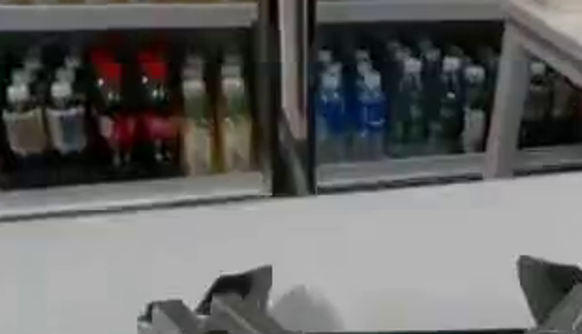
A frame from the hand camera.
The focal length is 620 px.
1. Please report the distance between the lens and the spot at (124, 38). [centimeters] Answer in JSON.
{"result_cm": 125.0}
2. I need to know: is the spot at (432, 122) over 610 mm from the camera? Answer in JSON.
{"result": true}
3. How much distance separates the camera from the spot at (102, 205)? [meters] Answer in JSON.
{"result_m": 1.155}
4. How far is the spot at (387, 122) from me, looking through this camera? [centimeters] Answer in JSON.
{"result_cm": 123.8}
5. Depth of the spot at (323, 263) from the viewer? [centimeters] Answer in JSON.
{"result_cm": 35.4}
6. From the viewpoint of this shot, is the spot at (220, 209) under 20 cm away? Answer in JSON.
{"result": false}
